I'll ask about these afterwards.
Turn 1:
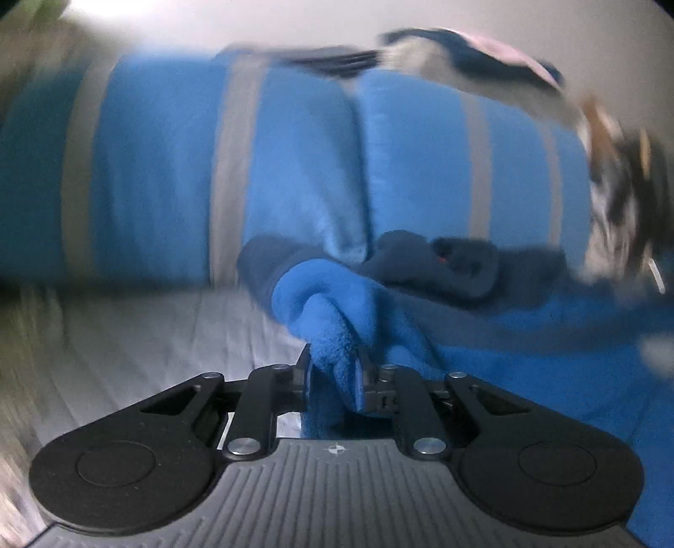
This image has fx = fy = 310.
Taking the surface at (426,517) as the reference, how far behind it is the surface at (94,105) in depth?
0.211m

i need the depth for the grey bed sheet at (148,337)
0.296m

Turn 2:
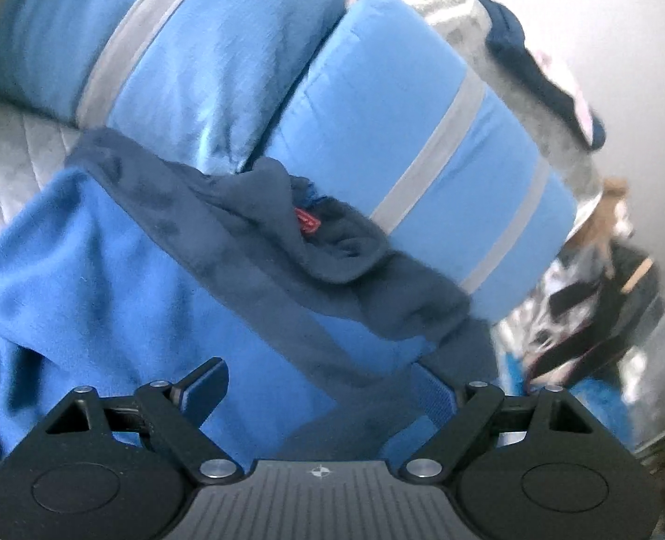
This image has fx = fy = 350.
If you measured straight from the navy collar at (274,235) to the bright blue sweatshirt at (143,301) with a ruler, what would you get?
0.158m

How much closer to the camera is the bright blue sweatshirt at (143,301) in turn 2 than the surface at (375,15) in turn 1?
0.366m

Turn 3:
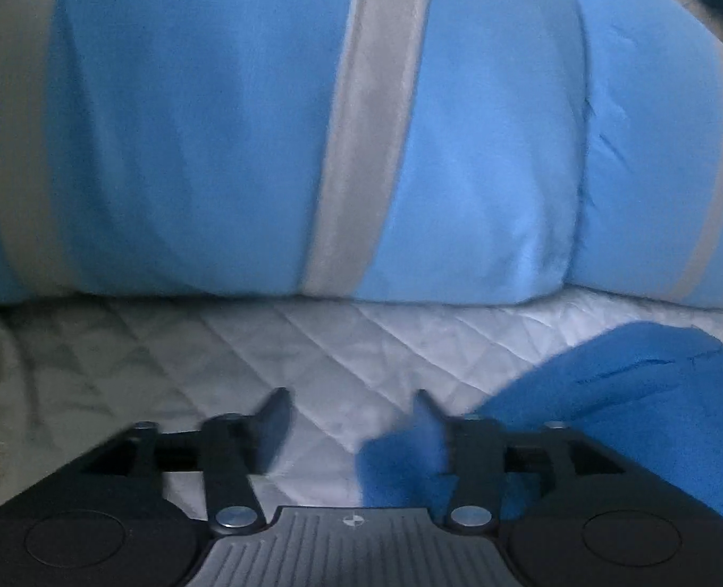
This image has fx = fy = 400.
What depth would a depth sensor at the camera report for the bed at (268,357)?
0.266m

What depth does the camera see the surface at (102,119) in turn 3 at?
0.157m

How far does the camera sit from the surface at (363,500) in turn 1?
0.047m

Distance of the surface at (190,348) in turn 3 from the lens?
0.257m

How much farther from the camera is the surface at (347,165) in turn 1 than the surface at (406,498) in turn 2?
0.346m

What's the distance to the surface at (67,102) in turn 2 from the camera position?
0.272m

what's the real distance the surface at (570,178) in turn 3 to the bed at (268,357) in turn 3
0.259m

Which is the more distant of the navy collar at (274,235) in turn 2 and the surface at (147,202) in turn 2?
The navy collar at (274,235) in turn 2

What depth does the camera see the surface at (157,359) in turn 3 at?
0.246m

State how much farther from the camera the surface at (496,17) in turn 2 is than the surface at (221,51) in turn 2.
0.130m

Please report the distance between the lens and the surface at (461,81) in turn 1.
0.499m

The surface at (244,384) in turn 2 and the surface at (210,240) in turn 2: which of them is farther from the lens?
The surface at (210,240) in turn 2

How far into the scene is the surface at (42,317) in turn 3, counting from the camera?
0.239m

